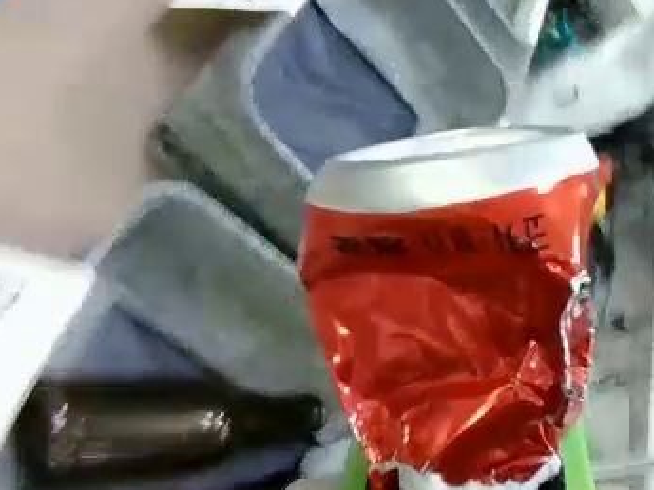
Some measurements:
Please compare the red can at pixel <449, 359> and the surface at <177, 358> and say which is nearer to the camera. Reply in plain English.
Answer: The red can at pixel <449, 359> is nearer the lens.
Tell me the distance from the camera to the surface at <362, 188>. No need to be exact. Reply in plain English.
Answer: 11 cm.
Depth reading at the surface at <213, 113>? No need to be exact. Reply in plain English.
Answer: I'd say 43 cm.
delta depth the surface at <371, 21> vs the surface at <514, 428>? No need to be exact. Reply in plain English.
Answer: Looks like 51 cm.
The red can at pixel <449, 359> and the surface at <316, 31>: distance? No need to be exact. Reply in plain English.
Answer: It comes to 53 cm.
